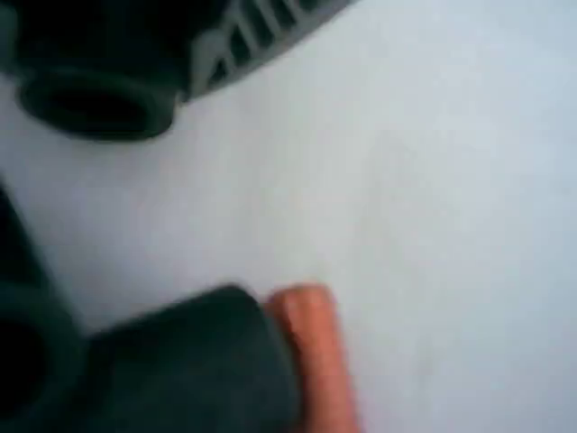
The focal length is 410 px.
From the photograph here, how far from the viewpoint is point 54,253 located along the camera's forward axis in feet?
0.471

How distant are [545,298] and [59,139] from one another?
0.549 ft

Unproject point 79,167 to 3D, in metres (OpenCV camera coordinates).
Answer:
(-0.072, -0.016, 0.135)

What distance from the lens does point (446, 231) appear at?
130mm

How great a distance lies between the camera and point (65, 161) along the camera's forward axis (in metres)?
0.135

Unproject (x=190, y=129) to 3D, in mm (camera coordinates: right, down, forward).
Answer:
(-34, -27, 128)

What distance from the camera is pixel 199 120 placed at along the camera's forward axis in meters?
0.127

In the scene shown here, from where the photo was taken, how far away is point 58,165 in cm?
13.5

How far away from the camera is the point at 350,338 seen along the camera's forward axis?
5.64 inches

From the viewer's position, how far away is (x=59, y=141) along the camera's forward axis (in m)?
0.133

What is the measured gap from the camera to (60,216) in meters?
0.140

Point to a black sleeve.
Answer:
(95, 103)
